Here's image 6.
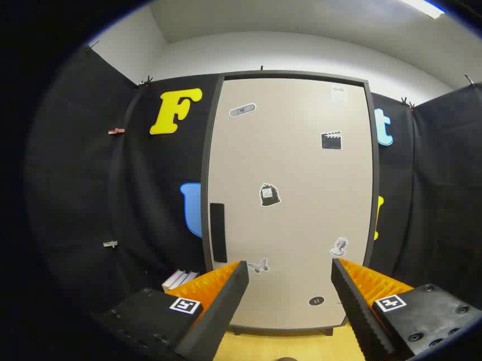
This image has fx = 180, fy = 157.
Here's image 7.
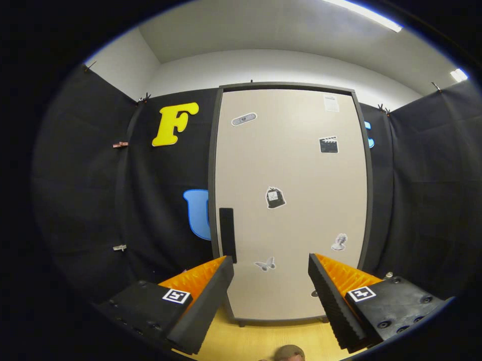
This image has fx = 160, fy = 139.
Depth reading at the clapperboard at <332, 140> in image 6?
about 34.6 centimetres

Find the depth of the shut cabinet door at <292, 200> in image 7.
about 36.3 centimetres

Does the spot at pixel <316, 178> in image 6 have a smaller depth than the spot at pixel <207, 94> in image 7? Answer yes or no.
yes

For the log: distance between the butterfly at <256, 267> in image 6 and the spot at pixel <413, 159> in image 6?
about 112.3 centimetres

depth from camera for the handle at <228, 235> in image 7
about 38.2 centimetres

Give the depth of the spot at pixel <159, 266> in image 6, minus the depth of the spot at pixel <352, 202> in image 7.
52.3 centimetres

